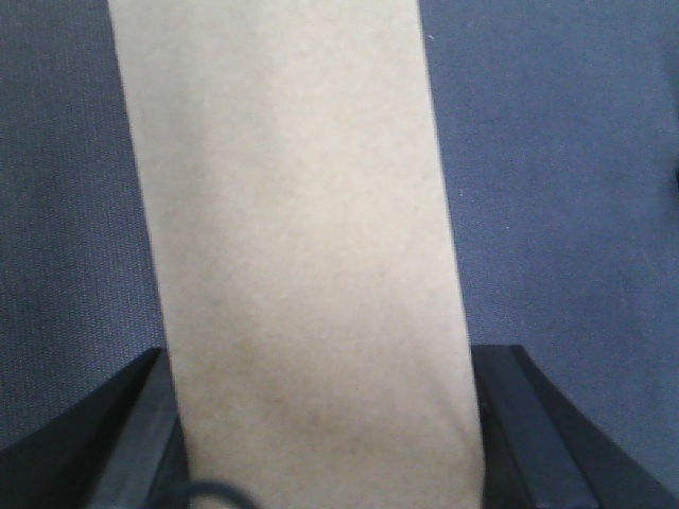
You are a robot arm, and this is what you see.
- I want the depth gap: how far behind the surface at x=45, y=82 is the surface at x=489, y=57, in meters? Tell me briefly.
- 0.095 m, approximately.
- I want the depth gap: how far behind the surface at x=112, y=488 is the surface at x=528, y=260, in meters? Tell me briefly.
- 0.301 m, approximately.
- Tell me the distance from the viewpoint to the surface at x=605, y=451. (Unit: meters) Tell me briefly.
- 0.071 m, roughly.
- quick q: the surface at x=285, y=196 under 0.049 m from the cam? Answer yes or no.
- No.
- How far apart are the surface at x=45, y=82 and the surface at x=407, y=173 in real space, point to point, in meters? Tell me briefly.
- Approximately 0.266 m.
